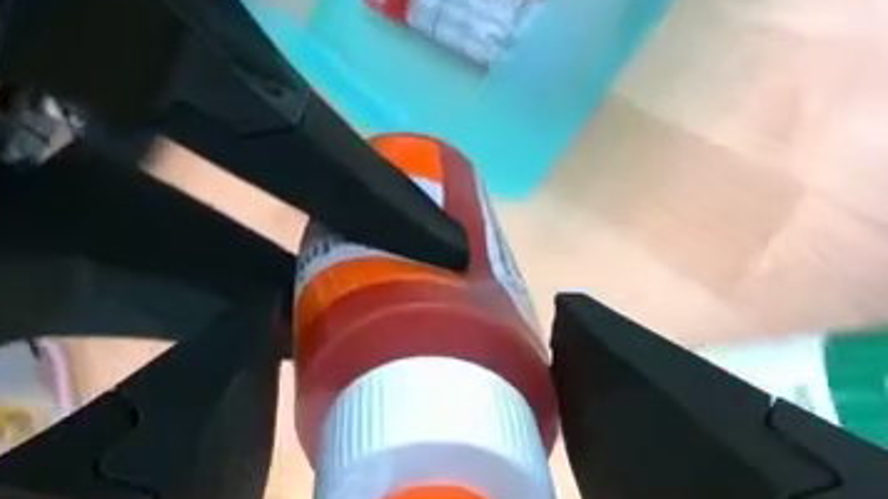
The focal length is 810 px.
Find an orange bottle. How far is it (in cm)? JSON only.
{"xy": [420, 380], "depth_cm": 9.1}
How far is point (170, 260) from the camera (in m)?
0.131
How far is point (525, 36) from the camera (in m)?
0.300
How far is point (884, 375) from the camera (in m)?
0.208
